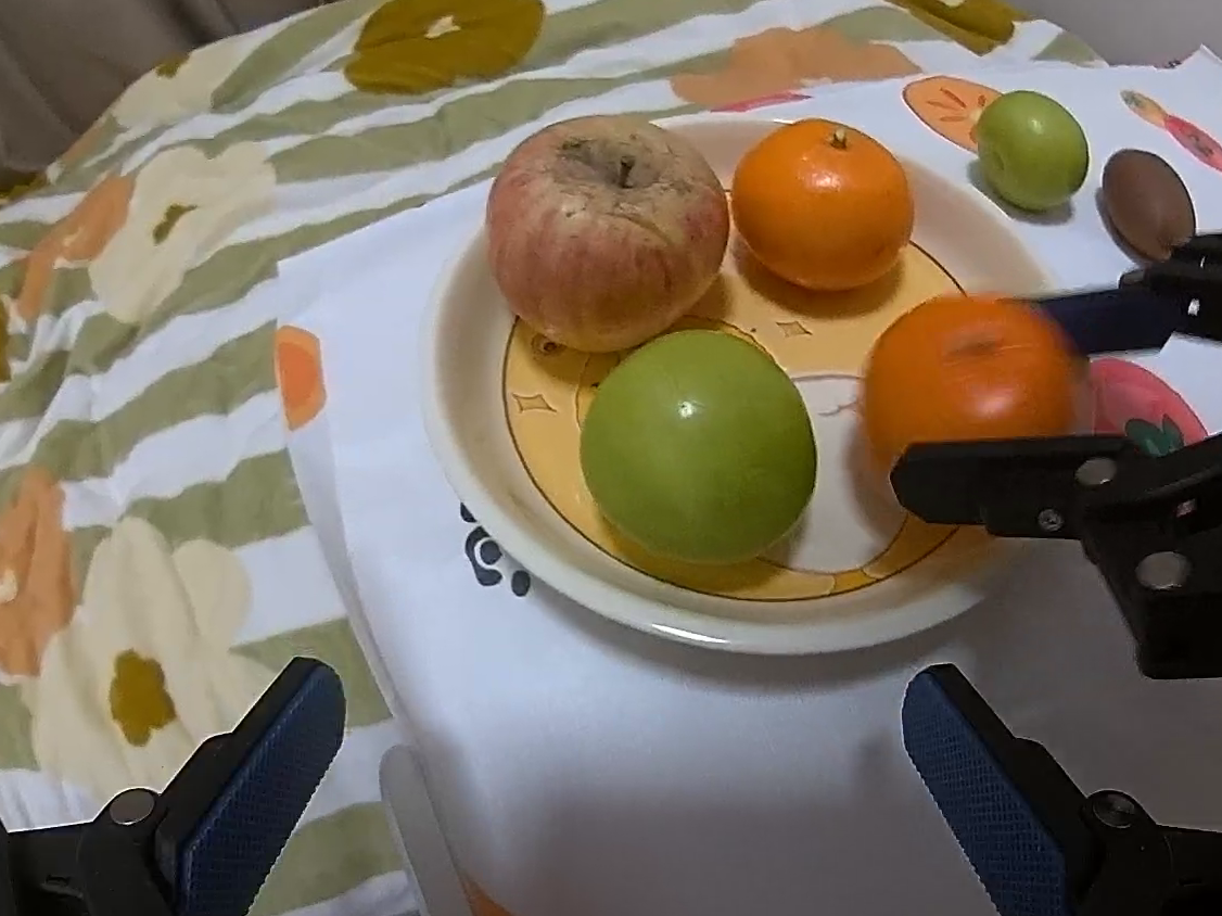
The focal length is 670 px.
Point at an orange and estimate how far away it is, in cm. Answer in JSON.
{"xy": [820, 195], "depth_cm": 17.9}
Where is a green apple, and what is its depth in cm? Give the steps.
Location: (699, 450)
Endpoints: (617, 366), (785, 534)
Span in the image = sqrt((785 - 617)**2 + (534 - 366)**2) = 238 px
Physical span ~ 5.3 cm
Distance = focal length * physical span / span in the image = 670 * 5.3 / 238 = 14.9 cm
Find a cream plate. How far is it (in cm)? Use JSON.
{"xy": [862, 572], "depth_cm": 16.7}
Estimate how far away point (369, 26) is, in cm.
71.2
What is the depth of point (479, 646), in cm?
17.2
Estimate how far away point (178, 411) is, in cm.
48.2
